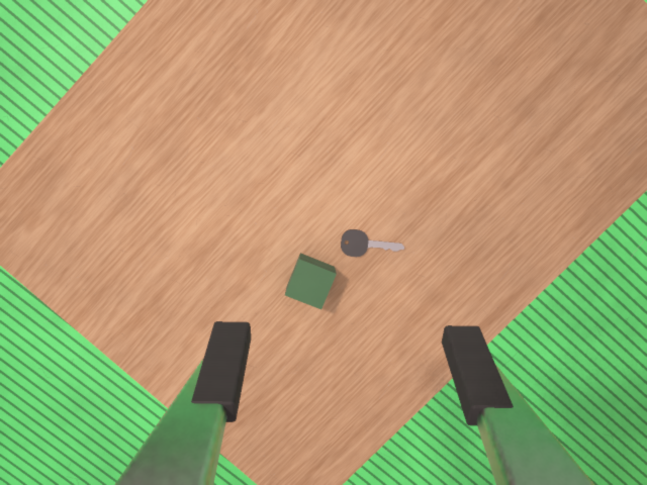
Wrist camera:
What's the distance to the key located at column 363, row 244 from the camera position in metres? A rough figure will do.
0.43
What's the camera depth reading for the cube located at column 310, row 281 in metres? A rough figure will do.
0.40
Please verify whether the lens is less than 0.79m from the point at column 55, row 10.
Yes
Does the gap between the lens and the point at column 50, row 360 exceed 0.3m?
Yes
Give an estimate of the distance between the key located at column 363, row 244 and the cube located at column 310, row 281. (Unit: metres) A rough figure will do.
0.06
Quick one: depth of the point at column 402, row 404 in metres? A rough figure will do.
0.46
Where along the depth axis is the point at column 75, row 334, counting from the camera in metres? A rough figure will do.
0.44
